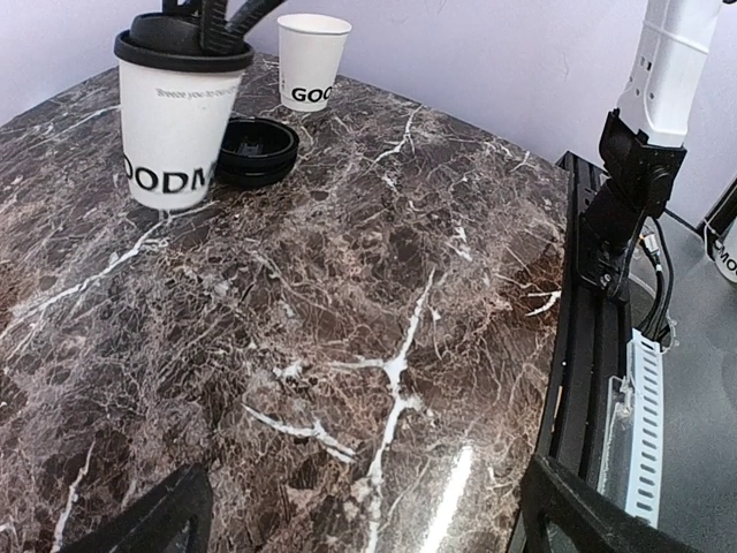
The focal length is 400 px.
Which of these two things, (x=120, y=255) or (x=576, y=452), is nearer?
(x=576, y=452)

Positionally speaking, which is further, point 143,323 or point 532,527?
point 143,323

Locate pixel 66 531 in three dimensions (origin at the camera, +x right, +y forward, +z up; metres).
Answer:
(-0.161, 0.144, -0.139)

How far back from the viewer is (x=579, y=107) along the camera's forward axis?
501 mm

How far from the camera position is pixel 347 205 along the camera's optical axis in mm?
354

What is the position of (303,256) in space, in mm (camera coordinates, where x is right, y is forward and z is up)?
(-43, 305, 17)

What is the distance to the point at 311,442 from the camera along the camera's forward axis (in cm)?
21.4

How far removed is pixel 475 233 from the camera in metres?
0.36

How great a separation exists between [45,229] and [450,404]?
359 millimetres

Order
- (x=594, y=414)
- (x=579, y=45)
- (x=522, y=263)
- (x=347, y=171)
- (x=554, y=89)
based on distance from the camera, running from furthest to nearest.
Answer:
(x=554, y=89) > (x=579, y=45) > (x=347, y=171) > (x=522, y=263) > (x=594, y=414)

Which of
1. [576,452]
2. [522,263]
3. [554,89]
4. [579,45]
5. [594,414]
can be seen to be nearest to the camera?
[576,452]

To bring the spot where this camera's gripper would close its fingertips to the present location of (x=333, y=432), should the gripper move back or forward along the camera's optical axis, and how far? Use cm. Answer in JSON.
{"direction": "forward", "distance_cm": 12.8}

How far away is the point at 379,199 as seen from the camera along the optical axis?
36.9cm

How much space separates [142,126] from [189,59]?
0.05 meters

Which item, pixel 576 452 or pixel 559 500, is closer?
pixel 559 500

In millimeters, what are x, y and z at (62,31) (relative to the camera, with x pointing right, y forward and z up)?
(-447, 396, 371)

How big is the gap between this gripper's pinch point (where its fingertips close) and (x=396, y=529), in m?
0.13

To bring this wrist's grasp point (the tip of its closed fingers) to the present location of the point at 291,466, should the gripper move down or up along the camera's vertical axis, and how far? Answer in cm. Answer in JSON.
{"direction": "down", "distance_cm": 5.1}

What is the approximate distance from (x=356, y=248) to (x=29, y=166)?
0.37 metres

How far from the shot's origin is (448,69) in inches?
21.80

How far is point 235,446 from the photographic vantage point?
0.20m

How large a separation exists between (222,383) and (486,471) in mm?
172

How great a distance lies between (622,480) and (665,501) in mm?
52

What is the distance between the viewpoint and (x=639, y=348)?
0.30 m

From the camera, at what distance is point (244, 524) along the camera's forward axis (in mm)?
176

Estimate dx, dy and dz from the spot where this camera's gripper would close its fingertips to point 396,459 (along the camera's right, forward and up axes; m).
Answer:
(0.020, 0.124, -0.053)

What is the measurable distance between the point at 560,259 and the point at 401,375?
224 mm
